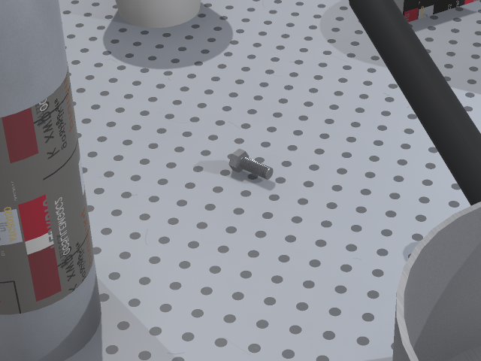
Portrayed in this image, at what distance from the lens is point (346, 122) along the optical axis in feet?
2.270

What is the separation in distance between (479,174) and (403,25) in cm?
10.8

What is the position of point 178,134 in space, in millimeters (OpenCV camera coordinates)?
(-41, -30, 684)

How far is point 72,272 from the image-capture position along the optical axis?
1.649 ft

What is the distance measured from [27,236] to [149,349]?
98mm

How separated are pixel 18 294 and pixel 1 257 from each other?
0.94 inches

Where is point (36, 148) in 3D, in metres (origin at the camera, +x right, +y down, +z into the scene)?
(-0.088, -0.014, 0.450)

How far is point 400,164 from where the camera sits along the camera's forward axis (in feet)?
2.144

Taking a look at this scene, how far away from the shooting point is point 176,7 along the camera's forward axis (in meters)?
0.789

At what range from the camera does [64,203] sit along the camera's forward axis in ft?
1.571

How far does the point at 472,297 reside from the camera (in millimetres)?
500

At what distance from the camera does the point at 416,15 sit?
0.799 m

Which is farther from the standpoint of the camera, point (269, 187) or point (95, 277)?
point (269, 187)

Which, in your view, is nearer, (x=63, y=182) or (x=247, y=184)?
(x=63, y=182)

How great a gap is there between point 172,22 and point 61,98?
1.165 ft

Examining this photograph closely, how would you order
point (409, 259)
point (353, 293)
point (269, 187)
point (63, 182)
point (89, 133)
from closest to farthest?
point (409, 259), point (63, 182), point (353, 293), point (269, 187), point (89, 133)

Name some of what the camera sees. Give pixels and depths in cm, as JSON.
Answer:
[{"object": "bolt", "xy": [249, 165], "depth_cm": 64.2}]

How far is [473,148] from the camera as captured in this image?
0.493 metres
